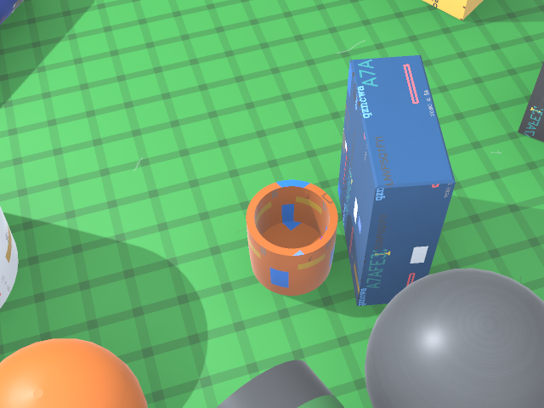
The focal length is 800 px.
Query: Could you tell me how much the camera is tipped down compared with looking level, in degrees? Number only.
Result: 55
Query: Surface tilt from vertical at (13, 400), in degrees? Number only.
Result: 76
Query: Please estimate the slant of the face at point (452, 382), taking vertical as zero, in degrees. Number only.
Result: 53
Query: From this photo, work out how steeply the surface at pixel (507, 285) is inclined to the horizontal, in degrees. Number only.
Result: 38
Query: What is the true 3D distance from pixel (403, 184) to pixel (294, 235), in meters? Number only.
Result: 0.08
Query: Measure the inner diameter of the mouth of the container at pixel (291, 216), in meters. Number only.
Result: 0.03
